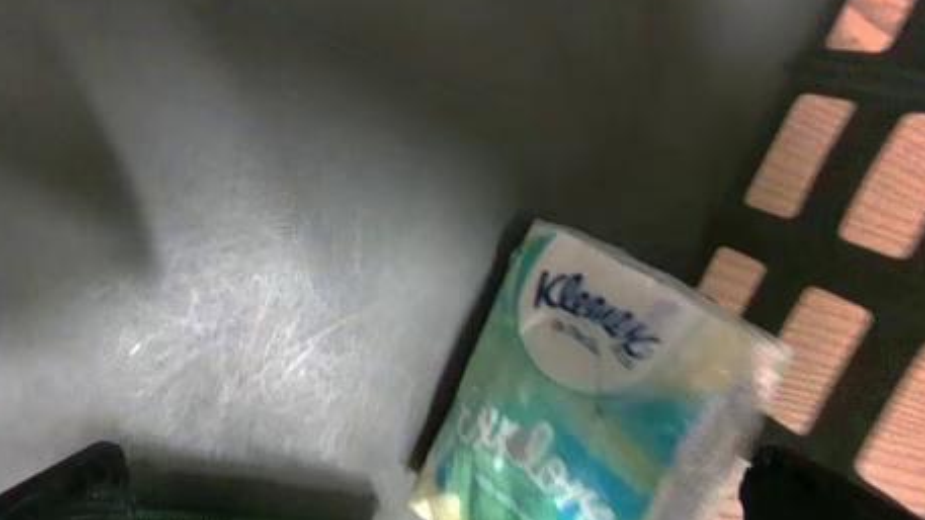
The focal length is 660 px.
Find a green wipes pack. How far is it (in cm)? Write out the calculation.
Location: (604, 413)
Opposite edges: (464, 377), (709, 507)
Apparent size = √((709 - 464)² + (507 - 377)²) = 277 px
Actual size ≈ 5.4 cm
Distance = focal length · actual size / apparent size = 660 · 5.4 / 277 = 12.9 cm
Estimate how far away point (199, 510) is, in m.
0.148
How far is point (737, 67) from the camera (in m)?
0.149
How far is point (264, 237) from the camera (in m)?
0.133
